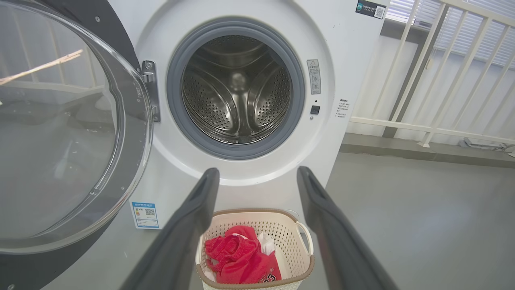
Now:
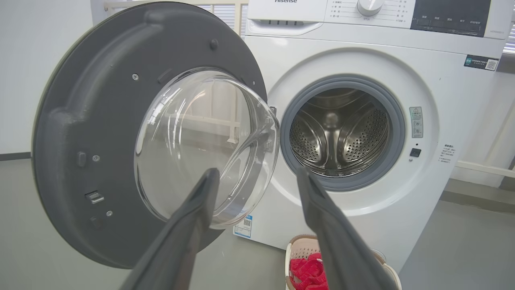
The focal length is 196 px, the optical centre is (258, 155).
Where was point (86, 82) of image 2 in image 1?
out of view
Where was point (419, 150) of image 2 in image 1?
[318, 107]
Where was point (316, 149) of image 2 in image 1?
[226, 115]
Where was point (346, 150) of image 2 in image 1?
[257, 115]
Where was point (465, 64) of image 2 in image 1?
[356, 10]
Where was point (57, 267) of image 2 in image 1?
out of view
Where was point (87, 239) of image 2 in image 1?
out of view
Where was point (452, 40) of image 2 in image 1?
out of view
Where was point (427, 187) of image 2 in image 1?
[326, 143]
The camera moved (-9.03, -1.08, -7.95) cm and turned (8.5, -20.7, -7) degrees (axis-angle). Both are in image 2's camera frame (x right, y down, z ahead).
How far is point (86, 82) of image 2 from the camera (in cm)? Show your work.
Match in image 1: out of view, so can't triangulate
Estimated depth ≈ 20.3 cm
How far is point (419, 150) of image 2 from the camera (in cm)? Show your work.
Match in image 1: (318, 107)
Lens distortion: small
Corrected for the turn = (318, 107) rotated by (-8.5, 20.7, 7) degrees = (412, 144)
Shift in x = 412 − 419 = -7 px, too small to triangulate
Estimated depth ≈ 51.0 cm
